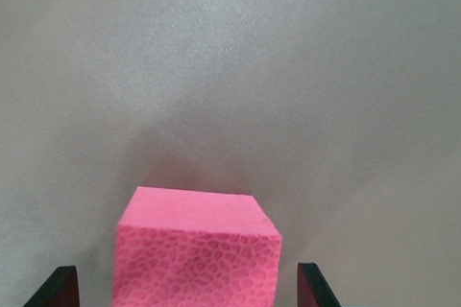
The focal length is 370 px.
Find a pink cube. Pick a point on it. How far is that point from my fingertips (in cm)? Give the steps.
Where the fingertips would meet: pixel (188, 271), depth: about 16.4 cm
Pink cube: pixel (196, 268), depth: about 13.5 cm
Forward = object depth - fingertip depth = 13.5 - 16.4 = -2.9 cm
Right of the fingertips: about 0.5 cm
Down from the fingertips: about -1.1 cm
Total distance = sqrt(forward^2 + right^2 + down^2) = sqrt((-2.9)^2 + 0.5^2 + (-1.1)^2) = 3.1 cm
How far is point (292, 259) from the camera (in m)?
0.200
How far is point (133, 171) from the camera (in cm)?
18.8
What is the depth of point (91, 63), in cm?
18.2
